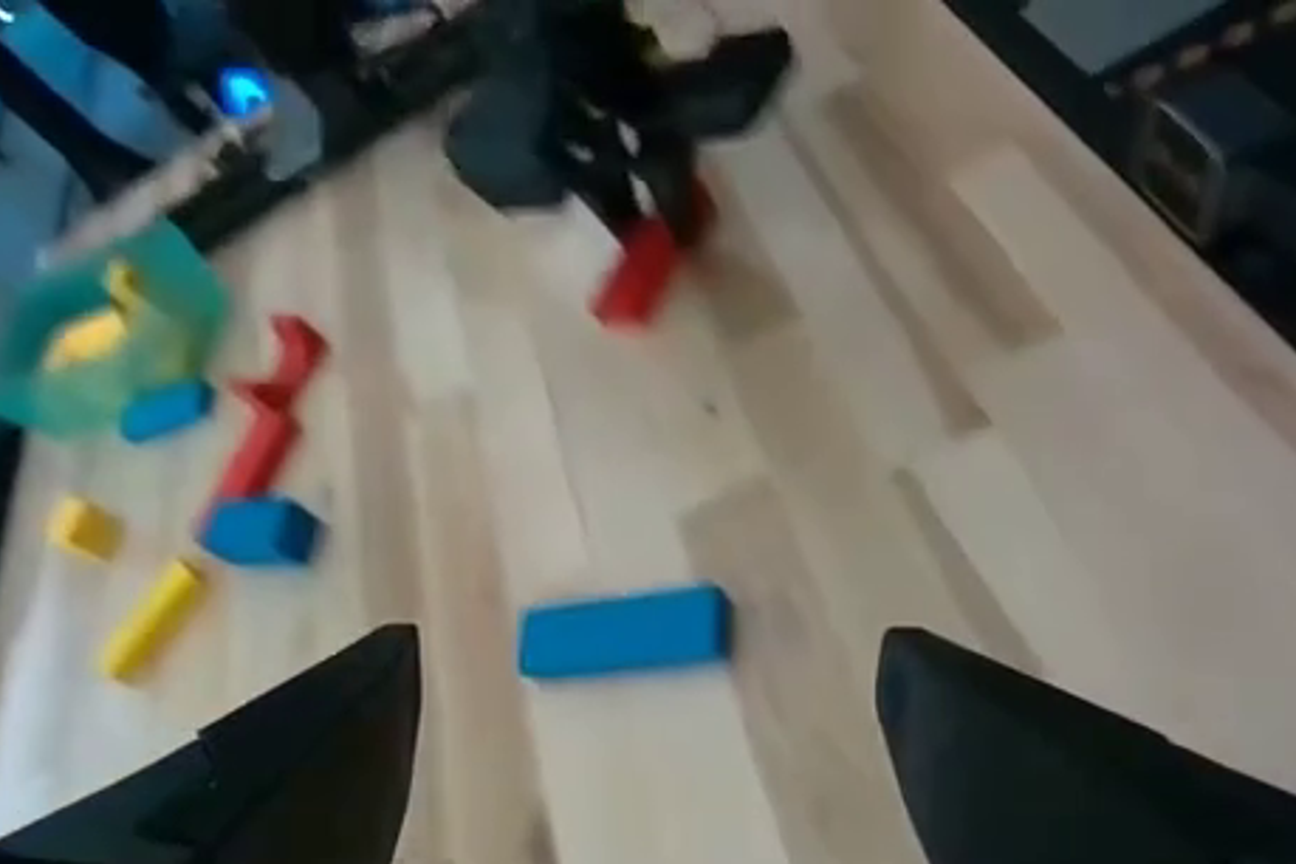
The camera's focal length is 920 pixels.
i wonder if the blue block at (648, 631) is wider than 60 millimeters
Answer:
no
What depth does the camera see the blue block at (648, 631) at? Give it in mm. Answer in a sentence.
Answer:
I'd say 373 millimeters.
